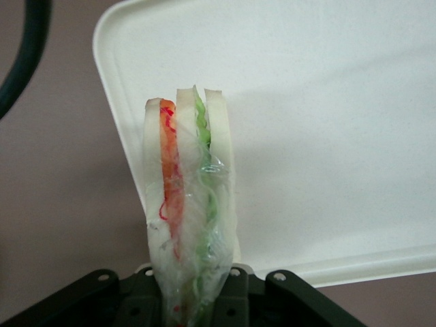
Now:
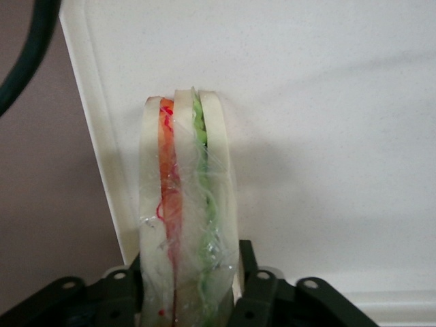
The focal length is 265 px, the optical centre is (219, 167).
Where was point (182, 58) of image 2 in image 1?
[194, 84]
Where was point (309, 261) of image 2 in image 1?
[307, 235]
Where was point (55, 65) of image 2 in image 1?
[89, 97]
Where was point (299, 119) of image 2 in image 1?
[290, 124]
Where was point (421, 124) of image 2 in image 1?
[382, 120]
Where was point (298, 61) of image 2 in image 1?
[285, 80]
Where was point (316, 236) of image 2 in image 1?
[311, 215]
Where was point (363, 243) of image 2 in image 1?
[348, 217]
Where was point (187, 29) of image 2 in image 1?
[196, 61]
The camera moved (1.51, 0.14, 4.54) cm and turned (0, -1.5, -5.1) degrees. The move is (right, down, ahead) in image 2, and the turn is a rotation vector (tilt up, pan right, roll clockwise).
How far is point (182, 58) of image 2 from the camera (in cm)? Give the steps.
Same point in image 1: (194, 84)
Lens distortion: small
Without the rotation = (194, 84) rotated by (0, 1.5, 5.1) degrees = (208, 83)
Shift in x = 208 − 182 = 26 px
Pixels from centre = 208 − 219 = -11 px
Depth = (focal length × move right − pixels from centre × move ahead) / shift = (265 × 1.51 − (-11) × 4.54) / 26 = (400.15 − (-49.94)) / 26 = 450.09 / 26 = 17.3 cm
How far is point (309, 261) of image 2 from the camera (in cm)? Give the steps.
Same point in image 1: (307, 235)
Lens distortion: small
Without the rotation = (307, 235) rotated by (0, 1.5, 5.1) degrees = (308, 244)
Shift in y = 244 − 261 = -17 px
Pixels from centre = 244 − 167 = 77 px
Depth = (focal length × move down − pixels from centre × move ahead) / shift = (265 × 0.14 − 77 × 4.54) / (-17) = (37.1 − 349.58) / (-17) = -312.48 / (-17) = 18.4 cm
